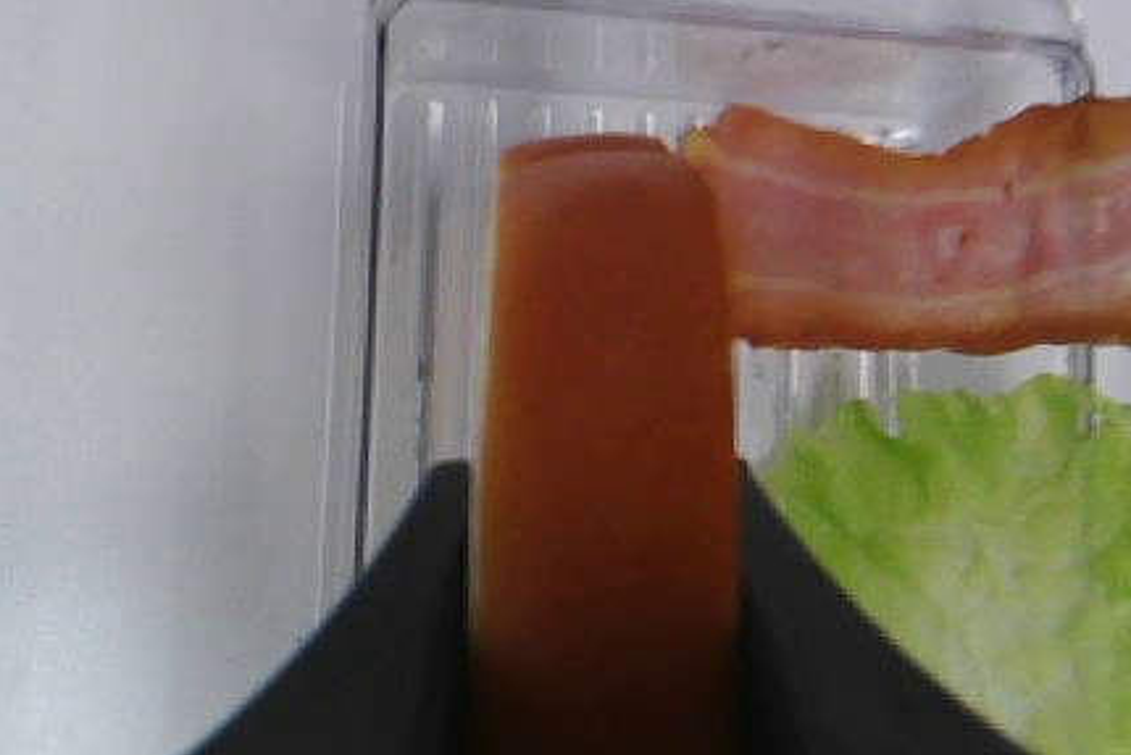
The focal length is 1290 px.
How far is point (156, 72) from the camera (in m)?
0.248
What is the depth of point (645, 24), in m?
0.226
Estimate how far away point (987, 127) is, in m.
0.265
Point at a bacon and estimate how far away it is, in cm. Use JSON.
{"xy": [1095, 219], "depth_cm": 23.2}
